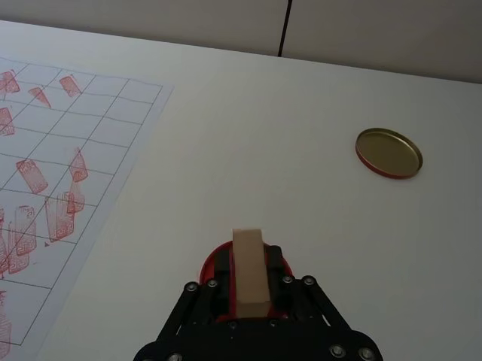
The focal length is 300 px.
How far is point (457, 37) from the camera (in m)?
0.36
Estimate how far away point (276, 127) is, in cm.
31.0
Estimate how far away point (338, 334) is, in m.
0.10
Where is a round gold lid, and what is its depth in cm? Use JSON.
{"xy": [389, 153], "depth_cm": 30.2}
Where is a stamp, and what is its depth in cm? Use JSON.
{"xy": [247, 248], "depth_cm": 17.0}
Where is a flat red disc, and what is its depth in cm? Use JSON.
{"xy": [206, 263], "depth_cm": 21.1}
